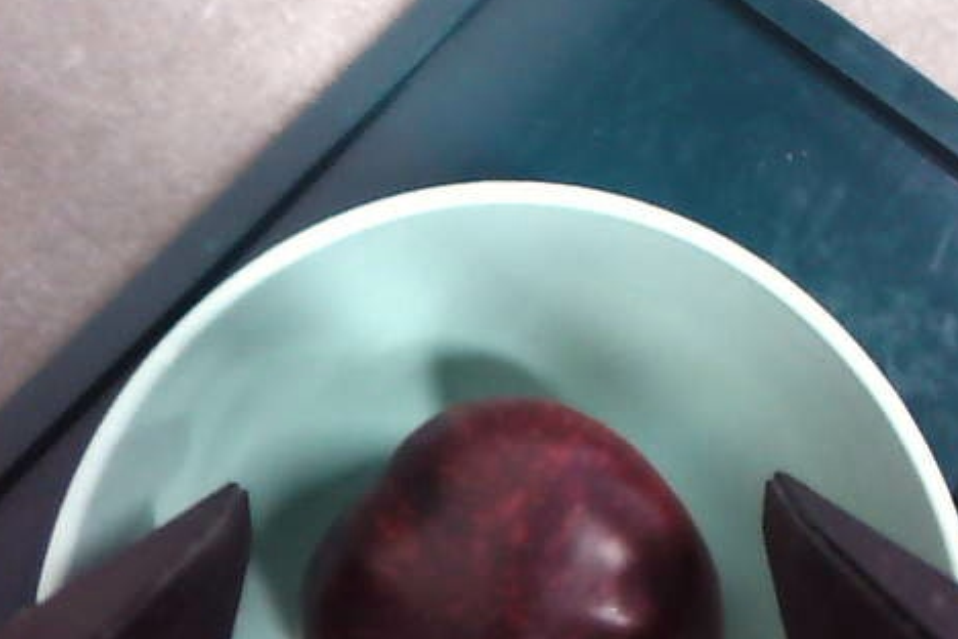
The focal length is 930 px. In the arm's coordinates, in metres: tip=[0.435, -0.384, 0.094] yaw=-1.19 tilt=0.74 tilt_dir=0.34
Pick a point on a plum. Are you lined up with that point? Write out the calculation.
Plum: pixel (516, 588)
Spot straight below the gripper: (517, 507)
Error right in the picture ≈ -0.001 m
Error up in the picture ≈ -0.009 m
Picture right, in the arm's axes = (cos(yaw), sin(yaw)) = (cos(-1.19), sin(-1.19)) = (0.372, -0.928)
Picture up, in the arm's axes = (-sin(yaw), cos(yaw)) = (0.928, 0.372)
Move = error right * picture right + error up * picture up = -0.001 * (0.372, -0.928) + (-0.009) * (0.928, 0.372) = (-0.009, -0.002) m
Target = tip + move = (0.435, -0.384) + (-0.009, -0.002) = (0.426, -0.386) m
Length of the move = sqrt((-0.009)^2 + (-0.002)^2) = 0.009 m
Lined up (within 0.02 m)? 0.009 < 0.02, so yes
